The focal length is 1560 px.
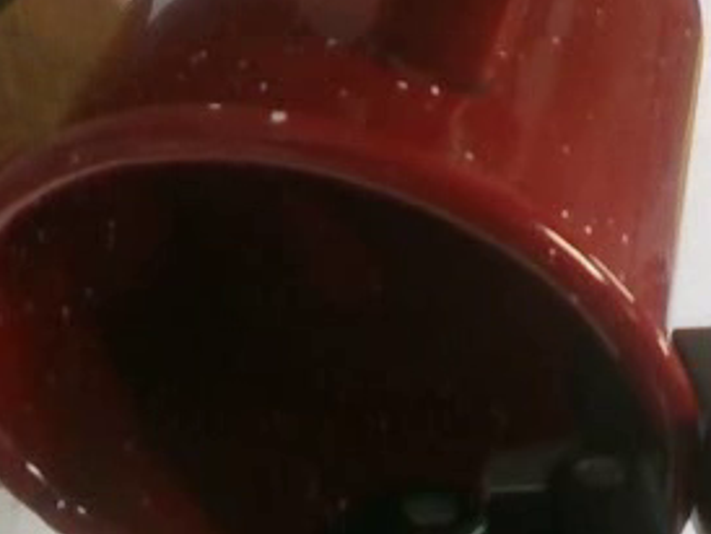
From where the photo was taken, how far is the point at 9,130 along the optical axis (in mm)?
275

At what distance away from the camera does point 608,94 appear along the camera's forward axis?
0.565 feet

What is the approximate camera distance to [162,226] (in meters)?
0.227

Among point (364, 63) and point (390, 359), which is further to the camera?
point (390, 359)

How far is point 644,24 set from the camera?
186 millimetres

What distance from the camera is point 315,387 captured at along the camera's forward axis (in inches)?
9.03

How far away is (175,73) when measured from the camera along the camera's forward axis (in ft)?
0.532

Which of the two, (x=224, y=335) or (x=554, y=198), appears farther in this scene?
(x=224, y=335)

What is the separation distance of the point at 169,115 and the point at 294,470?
8.2cm

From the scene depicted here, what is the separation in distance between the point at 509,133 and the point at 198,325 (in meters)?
0.085

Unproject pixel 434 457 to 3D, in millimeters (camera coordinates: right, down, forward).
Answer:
(11, 27, 222)

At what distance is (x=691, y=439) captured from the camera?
6.36 inches

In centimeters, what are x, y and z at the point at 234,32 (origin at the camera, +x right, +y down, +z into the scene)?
(-1.3, -2.5, 16.5)

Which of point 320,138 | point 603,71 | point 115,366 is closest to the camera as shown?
point 320,138

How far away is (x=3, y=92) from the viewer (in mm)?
277

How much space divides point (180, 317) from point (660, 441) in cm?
8.7

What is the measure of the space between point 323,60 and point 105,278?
7.1 centimetres

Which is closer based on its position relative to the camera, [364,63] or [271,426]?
[364,63]

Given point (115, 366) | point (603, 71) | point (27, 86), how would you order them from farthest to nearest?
point (27, 86), point (115, 366), point (603, 71)

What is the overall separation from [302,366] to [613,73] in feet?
0.249

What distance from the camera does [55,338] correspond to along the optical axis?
0.206m

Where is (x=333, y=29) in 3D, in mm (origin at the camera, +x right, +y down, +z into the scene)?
(-2, -25, 162)
